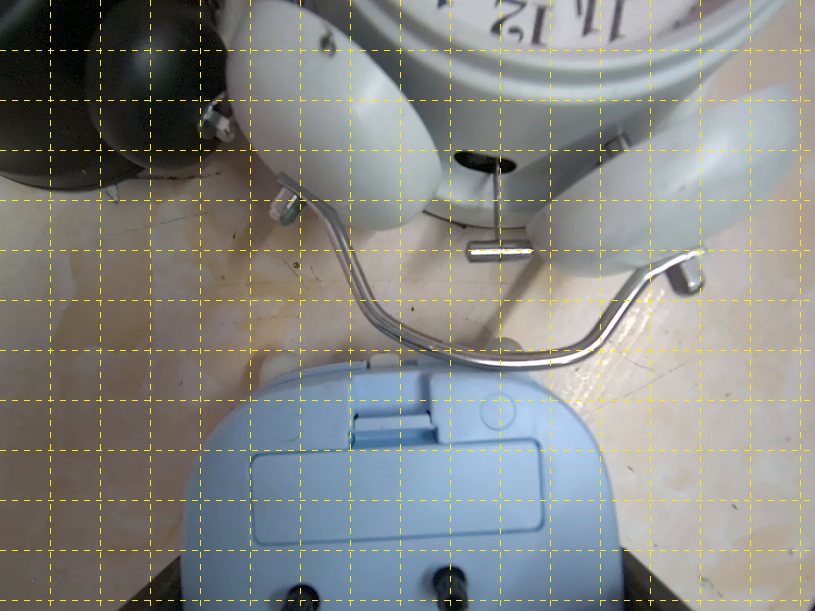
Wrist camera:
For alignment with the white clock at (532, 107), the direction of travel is right.
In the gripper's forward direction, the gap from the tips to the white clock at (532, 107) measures 2.9 cm.
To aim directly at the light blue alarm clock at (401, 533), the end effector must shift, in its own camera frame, up.
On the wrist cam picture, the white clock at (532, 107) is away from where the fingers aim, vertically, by 9.1 cm up.
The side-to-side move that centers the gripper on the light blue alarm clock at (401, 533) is 0.1 cm to the right.
